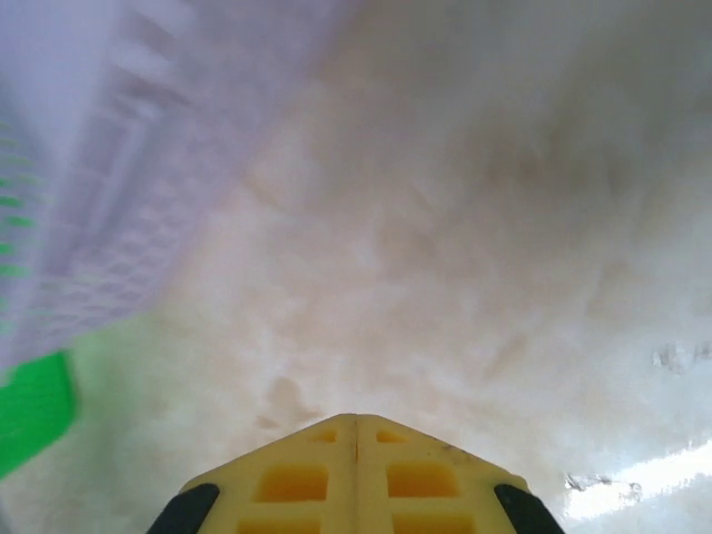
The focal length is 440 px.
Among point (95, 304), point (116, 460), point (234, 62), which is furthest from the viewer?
point (116, 460)

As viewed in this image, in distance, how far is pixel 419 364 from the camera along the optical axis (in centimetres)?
16.5

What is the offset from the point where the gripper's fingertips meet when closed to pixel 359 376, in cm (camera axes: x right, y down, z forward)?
(0.1, 0.8, 8.8)

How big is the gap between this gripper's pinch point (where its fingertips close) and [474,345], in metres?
0.071

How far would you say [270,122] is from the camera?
17.5 cm

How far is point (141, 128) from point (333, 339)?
0.106 meters

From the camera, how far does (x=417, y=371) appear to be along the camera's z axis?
166 millimetres

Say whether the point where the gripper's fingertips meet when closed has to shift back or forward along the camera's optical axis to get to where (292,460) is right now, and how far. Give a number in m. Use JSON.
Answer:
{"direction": "back", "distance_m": 0.022}

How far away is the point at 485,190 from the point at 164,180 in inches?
4.34

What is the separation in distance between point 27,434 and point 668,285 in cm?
37.2

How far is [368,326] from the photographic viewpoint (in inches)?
6.84

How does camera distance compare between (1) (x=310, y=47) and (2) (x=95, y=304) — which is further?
(2) (x=95, y=304)

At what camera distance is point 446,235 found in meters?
0.149

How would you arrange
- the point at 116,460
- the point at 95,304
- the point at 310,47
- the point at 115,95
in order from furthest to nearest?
the point at 116,460, the point at 95,304, the point at 310,47, the point at 115,95

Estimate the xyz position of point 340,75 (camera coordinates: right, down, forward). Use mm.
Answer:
(-6, -71, 157)

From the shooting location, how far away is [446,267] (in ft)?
0.495

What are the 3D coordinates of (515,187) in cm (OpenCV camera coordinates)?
(4.9, -2.6, 13.4)

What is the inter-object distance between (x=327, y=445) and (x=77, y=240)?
11.5 cm

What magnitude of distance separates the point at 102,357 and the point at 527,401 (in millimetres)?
277

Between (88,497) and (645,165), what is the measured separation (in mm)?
448

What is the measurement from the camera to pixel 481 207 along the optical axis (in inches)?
5.53

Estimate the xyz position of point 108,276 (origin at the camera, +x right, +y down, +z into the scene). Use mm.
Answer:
(-104, 2, 183)

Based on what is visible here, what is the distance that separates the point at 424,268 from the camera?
15.6 cm

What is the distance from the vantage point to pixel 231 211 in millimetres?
201

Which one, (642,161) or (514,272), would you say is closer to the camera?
(642,161)

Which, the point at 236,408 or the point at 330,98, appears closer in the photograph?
the point at 330,98

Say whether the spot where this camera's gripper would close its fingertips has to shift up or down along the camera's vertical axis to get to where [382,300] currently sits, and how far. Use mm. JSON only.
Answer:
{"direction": "up", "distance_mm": 24}
